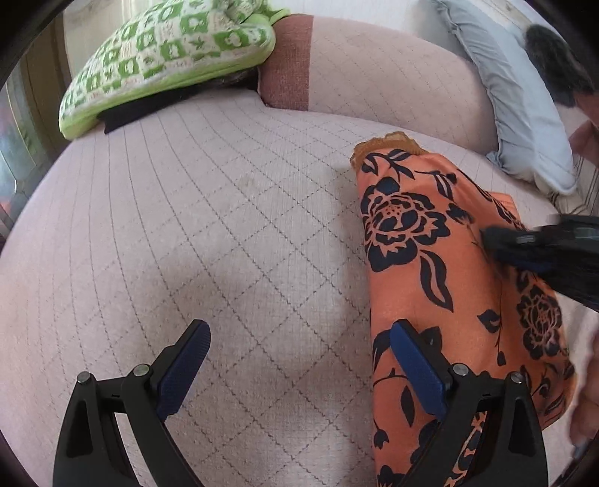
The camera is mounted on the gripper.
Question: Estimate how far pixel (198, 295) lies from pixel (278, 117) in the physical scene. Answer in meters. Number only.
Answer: 0.311

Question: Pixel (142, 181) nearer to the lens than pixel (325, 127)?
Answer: yes

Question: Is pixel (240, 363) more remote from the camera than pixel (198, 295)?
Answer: no

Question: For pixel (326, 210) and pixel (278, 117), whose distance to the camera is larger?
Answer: pixel (278, 117)

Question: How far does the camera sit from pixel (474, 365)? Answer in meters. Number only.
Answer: 0.082

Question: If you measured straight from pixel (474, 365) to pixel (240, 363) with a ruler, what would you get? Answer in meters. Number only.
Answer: 0.139

